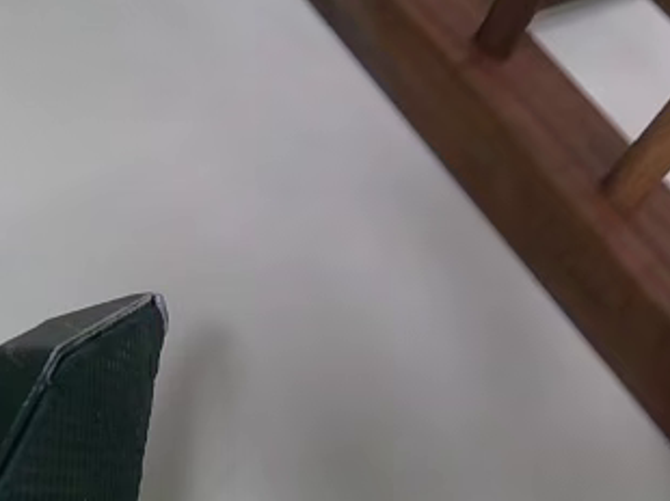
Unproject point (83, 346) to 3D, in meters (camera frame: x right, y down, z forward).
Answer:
(-0.023, 0.009, 0.080)

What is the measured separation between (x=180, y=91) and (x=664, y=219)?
0.089 meters

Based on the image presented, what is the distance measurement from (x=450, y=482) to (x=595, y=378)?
0.122 ft

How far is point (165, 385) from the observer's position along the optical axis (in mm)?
121

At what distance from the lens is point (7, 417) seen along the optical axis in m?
0.068

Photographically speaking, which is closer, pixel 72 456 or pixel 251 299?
pixel 72 456

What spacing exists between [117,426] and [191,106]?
8.3cm

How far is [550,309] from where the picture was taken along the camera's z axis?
15.3cm

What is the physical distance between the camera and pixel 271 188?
151 millimetres

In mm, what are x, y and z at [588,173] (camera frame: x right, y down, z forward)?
(44, -13, 145)

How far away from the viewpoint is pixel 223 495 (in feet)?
0.373

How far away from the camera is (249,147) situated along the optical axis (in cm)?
15.6

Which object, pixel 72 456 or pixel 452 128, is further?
pixel 452 128

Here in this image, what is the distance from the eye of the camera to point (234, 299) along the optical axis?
5.25 inches

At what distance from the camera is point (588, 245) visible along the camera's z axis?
141mm

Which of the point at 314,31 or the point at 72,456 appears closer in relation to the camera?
the point at 72,456

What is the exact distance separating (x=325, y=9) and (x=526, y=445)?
99mm

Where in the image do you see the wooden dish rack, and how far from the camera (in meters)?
[632,247], 0.138 meters
